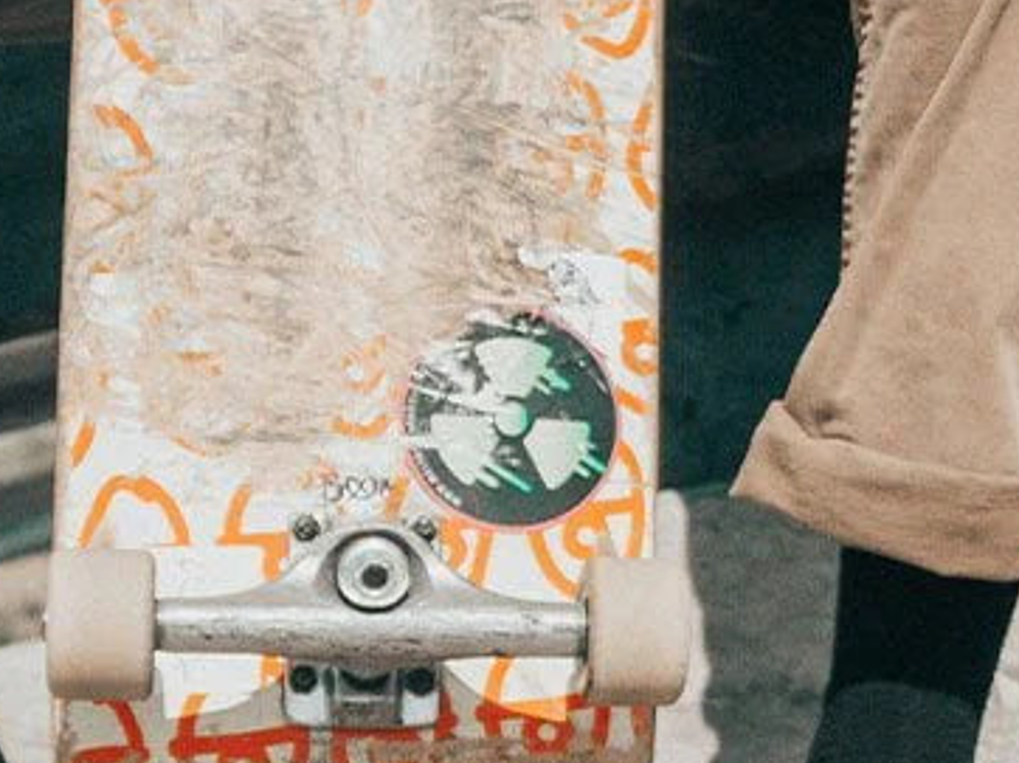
The distance between the lens and the rolled pant cuff at (924,508) is 1.41 m.
The distance from the rolled pant cuff at (924,508) to the surface at (280,547) is 0.22 m.
The skateboard truck at (364,629) lies at roughly 1.37 m from the camera.
The photo places the surface at (280,547) at a depth of 1.42 m.
The photo places the surface at (975,406) at a depth of 1.41 m.
In this image, the depth of the surface at (989,308) is roughly 1.42 m.
Seen from the camera, the surface at (260,181) lies at a depth of 1.46 m.
